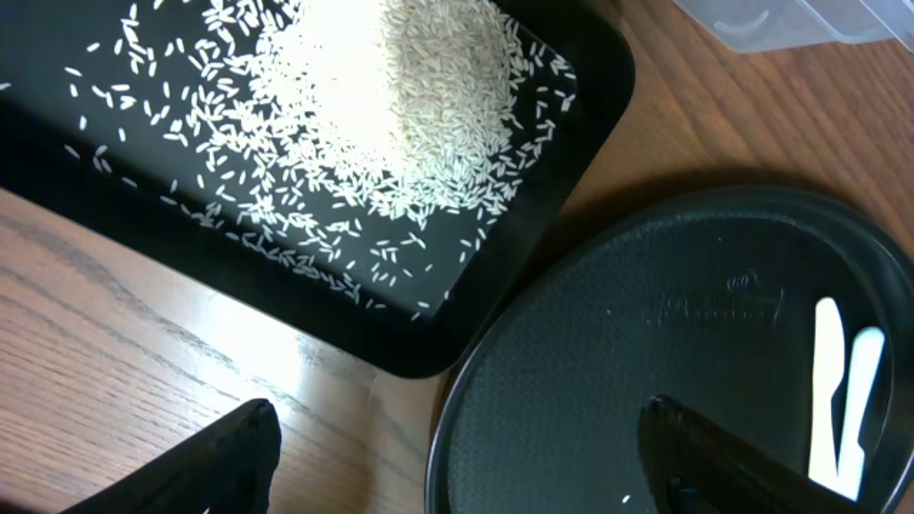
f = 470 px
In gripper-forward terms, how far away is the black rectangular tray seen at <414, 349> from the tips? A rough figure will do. 13 centimetres more.
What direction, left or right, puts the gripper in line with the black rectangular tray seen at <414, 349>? left
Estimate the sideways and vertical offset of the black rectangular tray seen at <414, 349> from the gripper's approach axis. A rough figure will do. Go 2 centimetres to the left and 8 centimetres down.
